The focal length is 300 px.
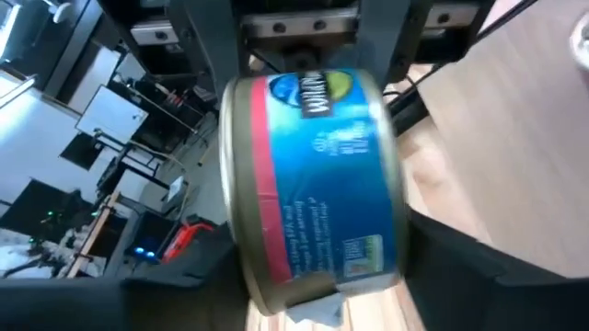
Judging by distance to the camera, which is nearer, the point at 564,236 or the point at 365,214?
the point at 365,214

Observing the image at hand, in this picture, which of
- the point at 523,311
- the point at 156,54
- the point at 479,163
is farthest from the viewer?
the point at 479,163

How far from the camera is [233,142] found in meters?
0.076

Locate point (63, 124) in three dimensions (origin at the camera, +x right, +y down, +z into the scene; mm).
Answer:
(-2988, -567, 3776)

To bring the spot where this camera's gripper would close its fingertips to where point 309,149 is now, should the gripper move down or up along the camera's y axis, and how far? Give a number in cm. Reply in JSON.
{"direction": "up", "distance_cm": 2.4}

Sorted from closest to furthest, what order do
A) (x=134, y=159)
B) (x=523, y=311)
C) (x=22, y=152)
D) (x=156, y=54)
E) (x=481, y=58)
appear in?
(x=523, y=311), (x=156, y=54), (x=481, y=58), (x=22, y=152), (x=134, y=159)

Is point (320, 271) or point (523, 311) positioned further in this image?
point (320, 271)

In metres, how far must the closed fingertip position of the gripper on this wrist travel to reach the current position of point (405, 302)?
0.324

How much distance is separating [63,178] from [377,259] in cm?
456.8

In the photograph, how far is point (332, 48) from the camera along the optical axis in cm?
15.0

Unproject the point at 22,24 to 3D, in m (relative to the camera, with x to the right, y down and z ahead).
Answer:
(-3.129, -1.647, 3.371)

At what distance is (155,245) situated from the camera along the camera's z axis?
3.386 m

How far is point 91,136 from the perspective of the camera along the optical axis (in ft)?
12.126

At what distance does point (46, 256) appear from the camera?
9.988 feet

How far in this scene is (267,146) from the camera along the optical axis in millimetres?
76

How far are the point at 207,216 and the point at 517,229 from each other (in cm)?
334.4

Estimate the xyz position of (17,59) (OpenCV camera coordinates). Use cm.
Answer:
(-335.5, -131.2, 353.9)

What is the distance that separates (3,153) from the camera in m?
3.398

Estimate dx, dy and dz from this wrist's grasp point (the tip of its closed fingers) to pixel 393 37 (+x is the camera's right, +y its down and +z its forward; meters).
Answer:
(0.028, -0.072, 0.009)

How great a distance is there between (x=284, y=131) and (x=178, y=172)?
541.3 centimetres

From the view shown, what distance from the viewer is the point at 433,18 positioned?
0.456ft

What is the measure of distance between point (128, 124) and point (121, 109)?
8.18 inches

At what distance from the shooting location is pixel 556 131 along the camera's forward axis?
0.205 meters

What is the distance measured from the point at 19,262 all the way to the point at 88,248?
61.0cm

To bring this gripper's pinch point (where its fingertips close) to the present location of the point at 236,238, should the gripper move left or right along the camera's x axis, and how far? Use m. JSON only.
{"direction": "left", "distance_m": 0.025}

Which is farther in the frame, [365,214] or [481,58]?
[481,58]

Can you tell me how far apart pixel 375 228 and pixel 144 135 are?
17.063 feet
